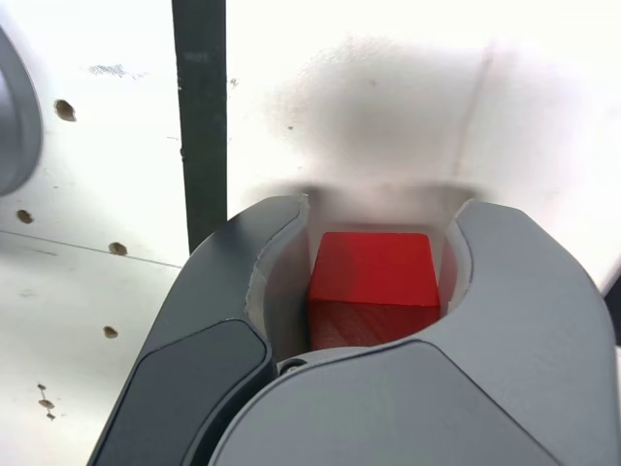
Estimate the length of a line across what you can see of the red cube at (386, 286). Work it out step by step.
True span ≈ 4.0 cm
Endpoints: (307, 292), (435, 283)
Apparent span = √((435 - 307)² + (292 - 283)²) = 128 px
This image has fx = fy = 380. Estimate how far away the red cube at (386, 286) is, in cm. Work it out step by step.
Depth = focal length × true span / apparent span = 380 × 4.0 / 128 = 11.9 cm
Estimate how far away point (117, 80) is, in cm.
15.0
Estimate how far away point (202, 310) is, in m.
0.080
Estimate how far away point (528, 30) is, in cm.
12.1
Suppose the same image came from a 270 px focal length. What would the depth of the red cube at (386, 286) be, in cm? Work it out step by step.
Depth = focal length × true span / apparent span = 270 × 4.0 / 128 = 8.4 cm
